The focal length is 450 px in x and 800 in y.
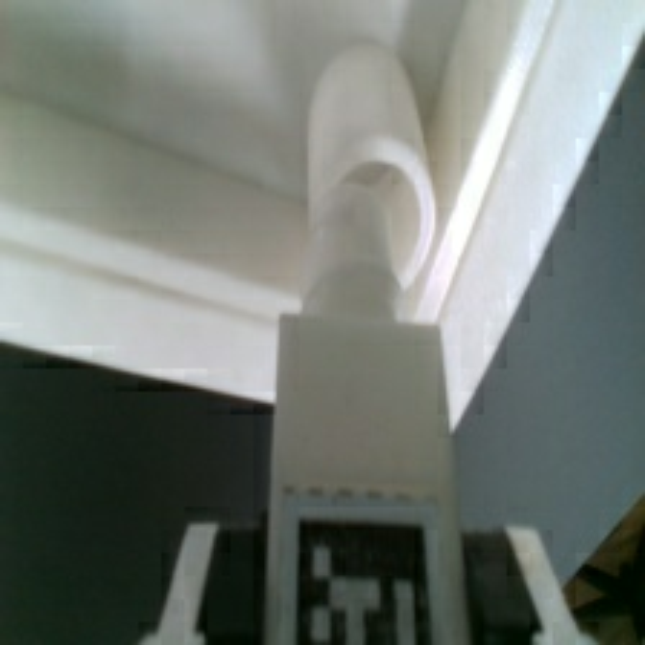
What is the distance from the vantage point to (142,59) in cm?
12.7

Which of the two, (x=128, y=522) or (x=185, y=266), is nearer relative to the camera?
(x=185, y=266)

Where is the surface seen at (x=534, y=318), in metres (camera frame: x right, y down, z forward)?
(0.083, 0.000, 0.182)

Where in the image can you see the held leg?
(364, 404)

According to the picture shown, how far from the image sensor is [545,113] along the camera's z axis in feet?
0.35

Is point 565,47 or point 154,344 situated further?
point 154,344

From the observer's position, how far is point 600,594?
142.4cm

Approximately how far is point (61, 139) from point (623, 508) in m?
0.28

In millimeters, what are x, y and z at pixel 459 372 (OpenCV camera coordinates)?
(43, 10, 147)

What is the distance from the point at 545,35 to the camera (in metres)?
0.10

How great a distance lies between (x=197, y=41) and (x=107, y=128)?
33 mm

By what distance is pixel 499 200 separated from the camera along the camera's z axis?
118 millimetres

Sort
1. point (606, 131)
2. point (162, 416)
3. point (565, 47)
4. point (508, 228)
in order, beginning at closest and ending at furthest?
point (565, 47), point (508, 228), point (606, 131), point (162, 416)

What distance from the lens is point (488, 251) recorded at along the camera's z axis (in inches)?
4.91

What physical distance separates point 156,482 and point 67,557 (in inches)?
2.70

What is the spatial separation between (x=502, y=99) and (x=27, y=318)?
0.434 feet

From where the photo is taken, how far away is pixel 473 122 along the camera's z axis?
11.4cm

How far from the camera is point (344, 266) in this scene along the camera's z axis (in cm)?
8.6
